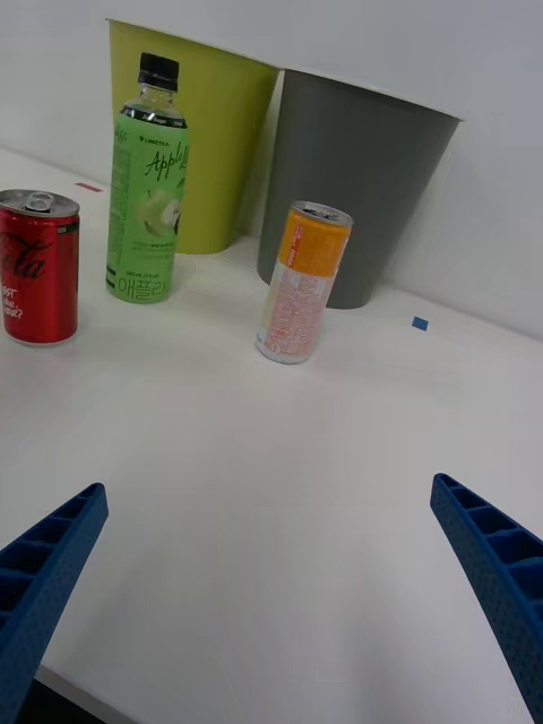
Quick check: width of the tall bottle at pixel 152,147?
Somewhere near 6 cm.
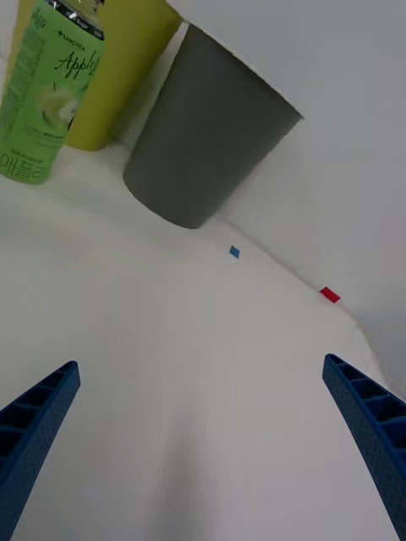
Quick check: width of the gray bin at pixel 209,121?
Somewhere near 16 cm.
